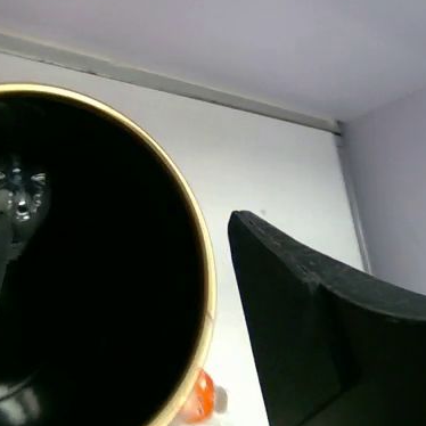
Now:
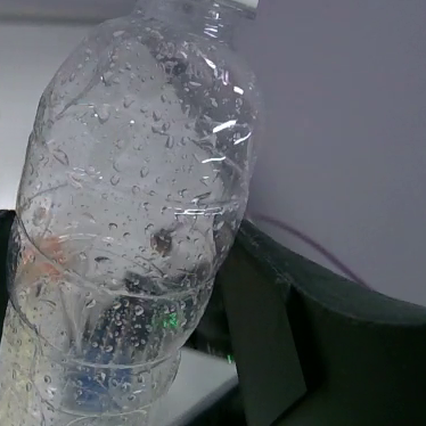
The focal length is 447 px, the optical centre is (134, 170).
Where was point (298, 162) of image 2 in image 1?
out of view
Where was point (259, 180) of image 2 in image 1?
hidden
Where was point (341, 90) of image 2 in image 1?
out of view
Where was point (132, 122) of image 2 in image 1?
out of view
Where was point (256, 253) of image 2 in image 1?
on the gripper
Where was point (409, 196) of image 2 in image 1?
out of view
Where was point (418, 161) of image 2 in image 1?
out of view
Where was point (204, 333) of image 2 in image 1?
out of view
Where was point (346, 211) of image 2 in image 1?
out of view
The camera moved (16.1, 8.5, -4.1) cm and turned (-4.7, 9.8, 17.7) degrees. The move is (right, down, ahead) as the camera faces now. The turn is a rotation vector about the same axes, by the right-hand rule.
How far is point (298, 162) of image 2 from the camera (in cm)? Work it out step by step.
In image 1: out of view, so can't triangulate
Depth by eye ≈ 84.2 cm
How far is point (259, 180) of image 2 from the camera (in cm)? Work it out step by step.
In image 1: hidden, so can't triangulate
Depth by eye ≈ 91.4 cm
